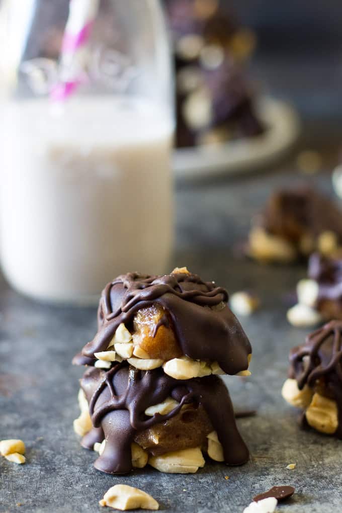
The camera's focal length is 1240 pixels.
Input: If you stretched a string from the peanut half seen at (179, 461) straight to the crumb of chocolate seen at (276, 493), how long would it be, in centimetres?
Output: 2.8 cm
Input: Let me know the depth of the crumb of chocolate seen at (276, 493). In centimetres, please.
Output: 32.1 cm
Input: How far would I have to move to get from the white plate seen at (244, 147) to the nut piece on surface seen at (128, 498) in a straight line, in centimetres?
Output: 35.1 cm
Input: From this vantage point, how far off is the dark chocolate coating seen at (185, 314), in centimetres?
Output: 32.3 cm
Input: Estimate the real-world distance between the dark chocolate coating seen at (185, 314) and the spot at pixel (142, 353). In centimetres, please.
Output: 1.5 cm
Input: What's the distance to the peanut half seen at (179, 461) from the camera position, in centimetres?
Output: 33.3 cm
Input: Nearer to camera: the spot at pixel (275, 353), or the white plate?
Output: the spot at pixel (275, 353)
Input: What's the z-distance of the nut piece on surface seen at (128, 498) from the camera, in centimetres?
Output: 31.6 cm
